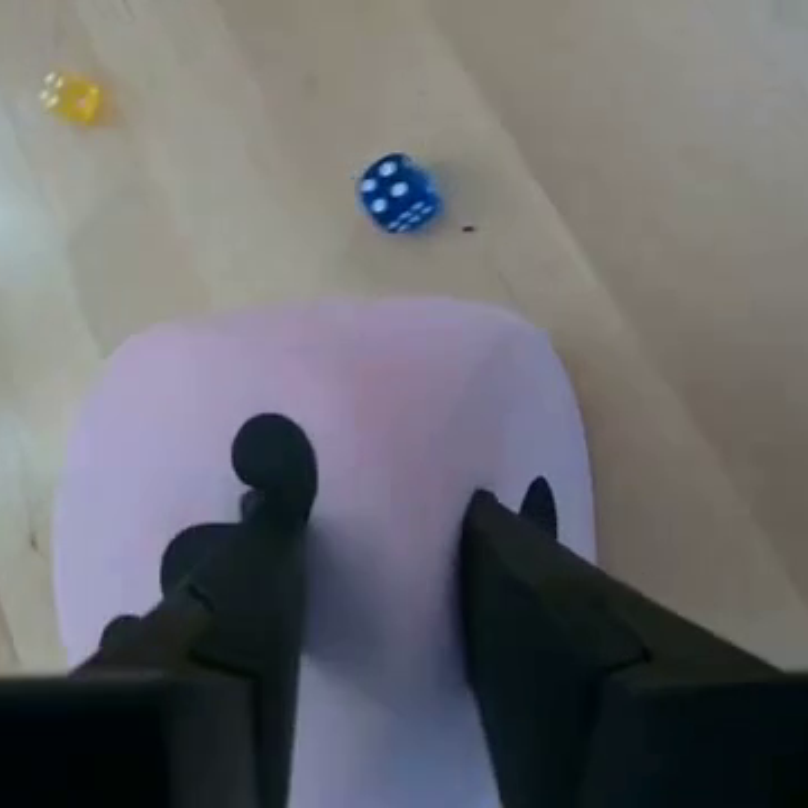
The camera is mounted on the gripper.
[request] If you ran np.flipud on the photo, which side would the dice at [72, 93] appear on, right or left?
A. left
B. right
[reply] A.
[request] With left and right reversed by mistake, which of the dice at [72, 93] or the small blue die at [400, 200] would be picked as 'the one on the right'?
A. the dice
B. the small blue die
[reply] A.
